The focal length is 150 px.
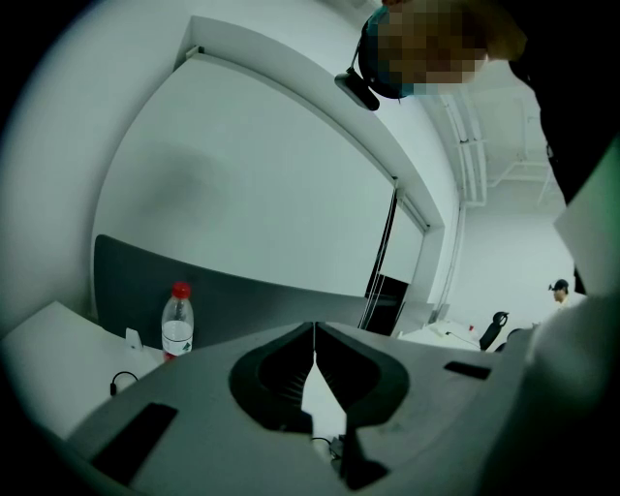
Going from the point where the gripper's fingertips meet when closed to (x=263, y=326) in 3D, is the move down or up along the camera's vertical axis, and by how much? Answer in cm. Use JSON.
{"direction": "down", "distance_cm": 15.2}

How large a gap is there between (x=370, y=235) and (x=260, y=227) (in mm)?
596

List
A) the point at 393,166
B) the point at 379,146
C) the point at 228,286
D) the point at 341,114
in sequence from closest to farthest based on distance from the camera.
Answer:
the point at 228,286 → the point at 341,114 → the point at 379,146 → the point at 393,166

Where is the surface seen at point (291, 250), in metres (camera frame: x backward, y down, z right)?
(-0.550, 0.008, -0.076)

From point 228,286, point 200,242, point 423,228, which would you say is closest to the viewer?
point 228,286

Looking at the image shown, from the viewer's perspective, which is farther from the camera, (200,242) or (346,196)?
(346,196)

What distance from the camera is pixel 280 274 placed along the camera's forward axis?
542 mm

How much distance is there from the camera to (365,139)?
660 millimetres

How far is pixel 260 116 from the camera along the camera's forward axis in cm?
40.3

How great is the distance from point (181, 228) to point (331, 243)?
1.858ft

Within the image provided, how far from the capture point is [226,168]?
0.389 m

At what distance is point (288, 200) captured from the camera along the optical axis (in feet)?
1.686

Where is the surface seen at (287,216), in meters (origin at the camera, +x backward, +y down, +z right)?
(-0.522, -0.117, -0.087)

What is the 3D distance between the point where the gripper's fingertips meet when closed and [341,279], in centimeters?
63.3

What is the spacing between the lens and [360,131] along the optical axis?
61.2cm

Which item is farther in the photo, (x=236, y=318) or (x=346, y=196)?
(x=346, y=196)

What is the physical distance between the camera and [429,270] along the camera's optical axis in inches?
46.99

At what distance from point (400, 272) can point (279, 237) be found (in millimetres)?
1115

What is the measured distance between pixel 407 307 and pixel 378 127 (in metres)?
1.013

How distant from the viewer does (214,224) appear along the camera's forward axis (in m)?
0.400

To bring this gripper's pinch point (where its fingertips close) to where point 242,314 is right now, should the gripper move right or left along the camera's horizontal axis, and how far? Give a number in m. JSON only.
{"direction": "left", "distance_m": 0.170}

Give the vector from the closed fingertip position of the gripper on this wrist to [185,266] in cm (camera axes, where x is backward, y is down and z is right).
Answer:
(-12.6, -1.7, -25.7)

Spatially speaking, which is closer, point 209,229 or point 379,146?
point 209,229

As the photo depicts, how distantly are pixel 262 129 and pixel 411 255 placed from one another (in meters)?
1.457

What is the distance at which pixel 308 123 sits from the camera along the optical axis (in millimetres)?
499

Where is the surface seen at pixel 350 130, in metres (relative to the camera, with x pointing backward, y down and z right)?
(-0.626, -0.618, 0.204)

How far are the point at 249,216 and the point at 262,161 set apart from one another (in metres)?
0.197
